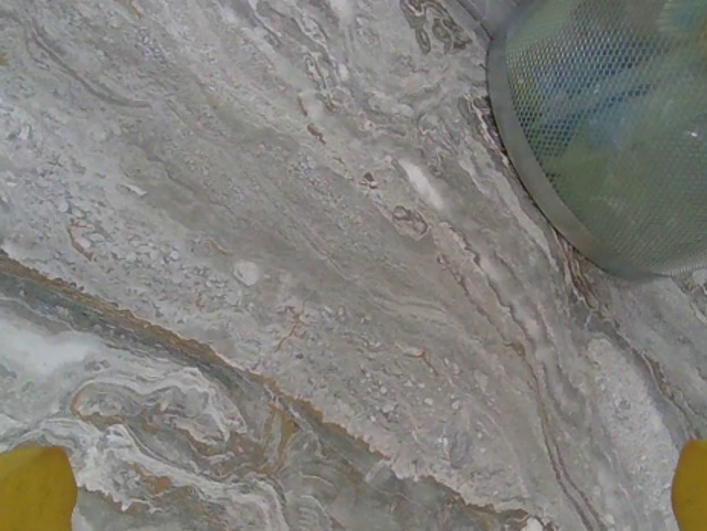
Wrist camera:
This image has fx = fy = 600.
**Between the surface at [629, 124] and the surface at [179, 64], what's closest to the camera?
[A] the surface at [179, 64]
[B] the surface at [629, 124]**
A

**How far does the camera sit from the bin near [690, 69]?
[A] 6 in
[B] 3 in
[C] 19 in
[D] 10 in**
D

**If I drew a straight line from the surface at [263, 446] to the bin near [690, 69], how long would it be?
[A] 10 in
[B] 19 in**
A

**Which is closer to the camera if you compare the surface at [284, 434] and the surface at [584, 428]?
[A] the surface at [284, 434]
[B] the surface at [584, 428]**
A

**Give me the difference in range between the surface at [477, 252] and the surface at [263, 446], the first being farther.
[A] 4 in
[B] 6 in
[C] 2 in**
A

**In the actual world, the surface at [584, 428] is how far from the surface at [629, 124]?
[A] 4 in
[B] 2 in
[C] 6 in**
C

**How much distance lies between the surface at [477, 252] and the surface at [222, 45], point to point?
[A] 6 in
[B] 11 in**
A

